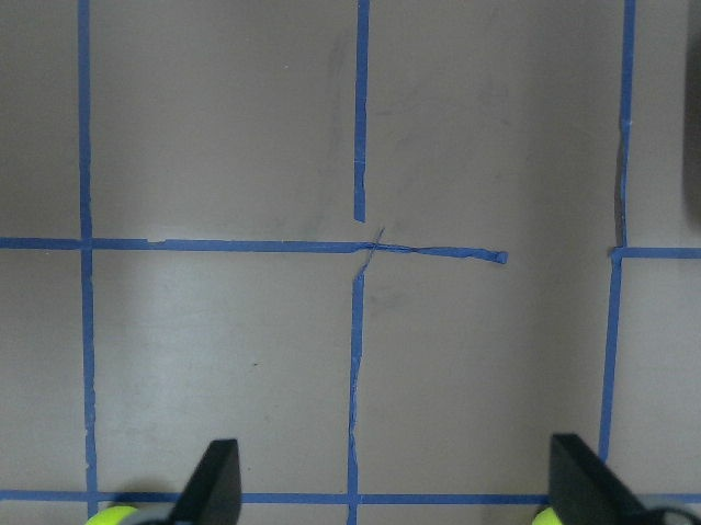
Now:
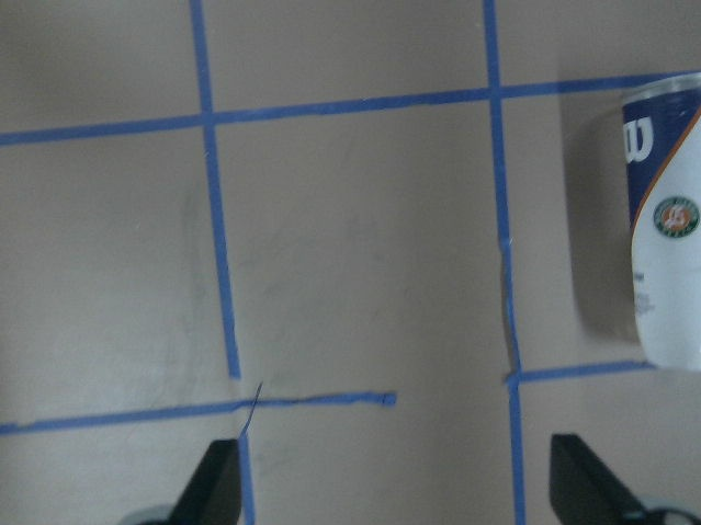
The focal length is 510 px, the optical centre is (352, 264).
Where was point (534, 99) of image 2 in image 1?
out of view
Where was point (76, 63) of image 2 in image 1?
out of view
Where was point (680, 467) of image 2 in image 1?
out of view
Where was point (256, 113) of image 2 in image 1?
out of view
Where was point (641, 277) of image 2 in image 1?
out of view
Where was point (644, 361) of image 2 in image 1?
out of view
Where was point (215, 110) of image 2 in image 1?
out of view
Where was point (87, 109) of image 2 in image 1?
out of view
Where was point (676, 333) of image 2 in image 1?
out of view
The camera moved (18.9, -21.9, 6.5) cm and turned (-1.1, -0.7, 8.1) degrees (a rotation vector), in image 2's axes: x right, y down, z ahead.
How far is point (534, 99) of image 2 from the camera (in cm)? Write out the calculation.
In image 1: out of view, so can't triangulate
Depth by eye ≈ 38.0 cm
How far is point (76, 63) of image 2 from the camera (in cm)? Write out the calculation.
In image 1: out of view, so can't triangulate
Depth by eye ≈ 36.5 cm
